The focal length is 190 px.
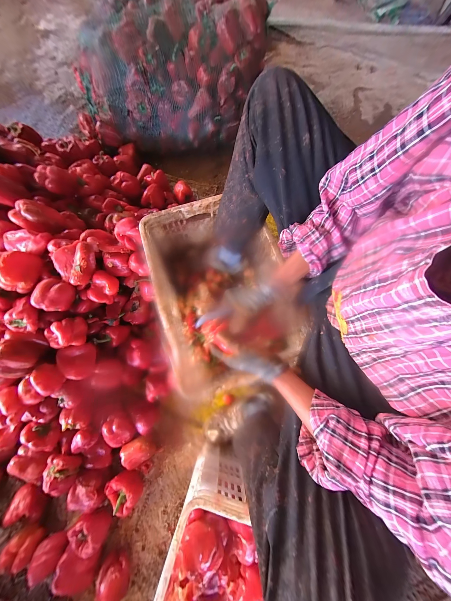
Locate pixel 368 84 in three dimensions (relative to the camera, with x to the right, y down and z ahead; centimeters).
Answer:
(67.4, -101.4, 89.2)

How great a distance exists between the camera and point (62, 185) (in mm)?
590

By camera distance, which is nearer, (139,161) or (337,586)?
(337,586)

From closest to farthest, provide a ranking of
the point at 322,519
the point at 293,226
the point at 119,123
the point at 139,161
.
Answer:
the point at 322,519 → the point at 293,226 → the point at 119,123 → the point at 139,161

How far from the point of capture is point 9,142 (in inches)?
22.88

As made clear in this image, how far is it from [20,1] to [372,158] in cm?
156.0

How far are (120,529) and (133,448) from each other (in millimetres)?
256

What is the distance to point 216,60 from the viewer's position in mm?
586

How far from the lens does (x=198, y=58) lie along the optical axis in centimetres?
57.9

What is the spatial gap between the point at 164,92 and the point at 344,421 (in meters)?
0.969

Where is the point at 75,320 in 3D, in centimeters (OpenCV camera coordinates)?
(-42.4, 5.6, 53.5)

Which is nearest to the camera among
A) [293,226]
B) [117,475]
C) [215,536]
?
[293,226]

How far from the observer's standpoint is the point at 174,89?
0.609 metres

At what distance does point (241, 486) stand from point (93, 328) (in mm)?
585

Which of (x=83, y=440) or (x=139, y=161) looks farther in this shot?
(x=139, y=161)

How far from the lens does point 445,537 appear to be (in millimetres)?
158

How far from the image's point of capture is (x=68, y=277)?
0.513 metres

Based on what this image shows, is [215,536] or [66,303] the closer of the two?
[215,536]

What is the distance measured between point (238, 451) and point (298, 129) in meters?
0.683

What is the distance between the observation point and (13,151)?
1.905 feet

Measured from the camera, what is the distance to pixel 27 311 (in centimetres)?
47.9

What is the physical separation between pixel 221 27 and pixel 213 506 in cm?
117.4

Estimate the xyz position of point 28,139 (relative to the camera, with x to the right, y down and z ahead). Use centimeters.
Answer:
(-67.3, -54.9, 64.6)
